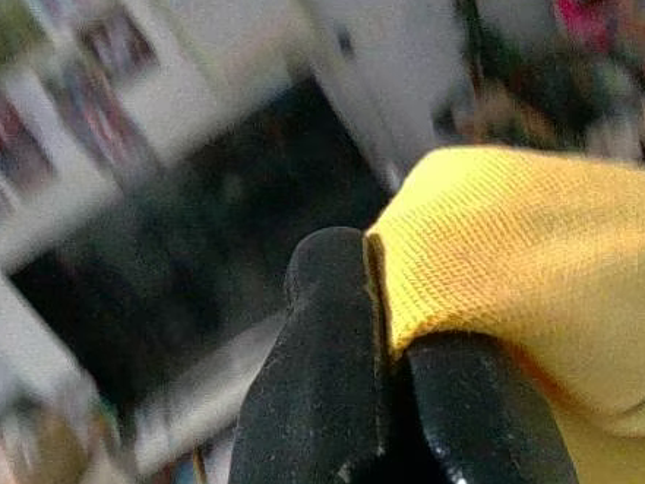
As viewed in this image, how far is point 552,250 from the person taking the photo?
7.3cm

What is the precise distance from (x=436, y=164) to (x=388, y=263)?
0.078 ft

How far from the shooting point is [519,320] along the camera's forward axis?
69 millimetres

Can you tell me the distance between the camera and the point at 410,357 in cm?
6.6

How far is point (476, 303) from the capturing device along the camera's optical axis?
0.07 m

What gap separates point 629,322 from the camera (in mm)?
73

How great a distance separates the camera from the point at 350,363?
0.06 meters

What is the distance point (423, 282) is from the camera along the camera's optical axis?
70mm

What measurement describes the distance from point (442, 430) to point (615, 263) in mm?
33

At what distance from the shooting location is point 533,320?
2.73 inches

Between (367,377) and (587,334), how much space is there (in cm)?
2.9

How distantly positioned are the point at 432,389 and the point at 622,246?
1.34 inches

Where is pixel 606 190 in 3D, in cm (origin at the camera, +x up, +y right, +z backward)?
(0.7, 3.9, -7.9)

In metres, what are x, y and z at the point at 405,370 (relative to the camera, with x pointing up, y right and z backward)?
(-0.014, 0.009, -0.065)

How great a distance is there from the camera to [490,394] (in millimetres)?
62

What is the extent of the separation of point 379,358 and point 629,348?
3.4 cm

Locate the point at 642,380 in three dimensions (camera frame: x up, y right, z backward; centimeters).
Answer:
(-1.8, 4.2, -7.7)
